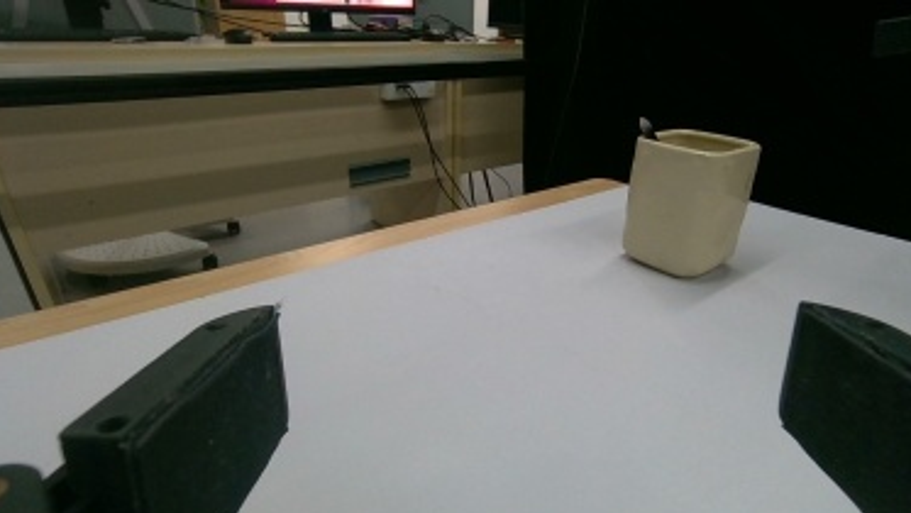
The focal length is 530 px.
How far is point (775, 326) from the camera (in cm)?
38.4
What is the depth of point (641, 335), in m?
0.370
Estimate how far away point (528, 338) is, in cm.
36.4
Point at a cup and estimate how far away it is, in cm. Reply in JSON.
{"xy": [689, 201], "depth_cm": 41.8}
